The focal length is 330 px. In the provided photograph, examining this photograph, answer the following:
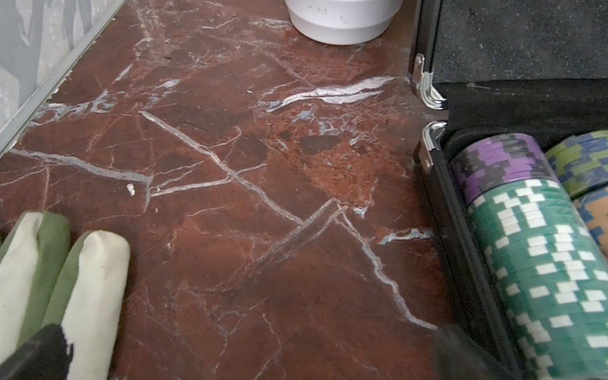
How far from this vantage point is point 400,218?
0.646 ft

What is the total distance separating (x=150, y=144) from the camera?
213mm

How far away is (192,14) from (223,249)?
22.4cm

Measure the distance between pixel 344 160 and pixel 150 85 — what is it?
0.519 feet

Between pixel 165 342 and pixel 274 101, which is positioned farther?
pixel 274 101

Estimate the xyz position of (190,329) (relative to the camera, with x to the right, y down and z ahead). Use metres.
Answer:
(-0.055, 0.062, 0.160)

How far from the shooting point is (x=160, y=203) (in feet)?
0.63

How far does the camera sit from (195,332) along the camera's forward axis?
0.16 m

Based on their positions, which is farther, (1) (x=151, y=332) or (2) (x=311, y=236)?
(2) (x=311, y=236)

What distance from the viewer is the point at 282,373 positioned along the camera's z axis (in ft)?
0.51

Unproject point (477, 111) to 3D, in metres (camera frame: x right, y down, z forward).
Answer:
(0.089, -0.039, 0.182)

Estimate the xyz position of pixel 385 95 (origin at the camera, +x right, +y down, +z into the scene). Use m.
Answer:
(0.057, -0.065, 0.244)

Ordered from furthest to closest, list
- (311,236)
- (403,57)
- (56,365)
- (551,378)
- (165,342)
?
(403,57) → (311,236) → (165,342) → (551,378) → (56,365)

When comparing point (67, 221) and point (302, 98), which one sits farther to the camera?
point (302, 98)

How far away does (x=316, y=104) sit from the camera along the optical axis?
0.781 ft

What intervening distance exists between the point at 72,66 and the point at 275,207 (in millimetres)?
209

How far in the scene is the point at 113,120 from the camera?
0.728ft

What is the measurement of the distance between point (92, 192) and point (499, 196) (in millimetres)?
218

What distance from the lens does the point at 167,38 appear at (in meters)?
0.27

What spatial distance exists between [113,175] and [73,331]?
89 mm

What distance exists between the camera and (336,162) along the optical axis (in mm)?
213

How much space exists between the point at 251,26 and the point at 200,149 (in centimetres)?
13.3

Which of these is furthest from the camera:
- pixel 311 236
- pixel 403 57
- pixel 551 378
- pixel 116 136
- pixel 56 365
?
pixel 403 57
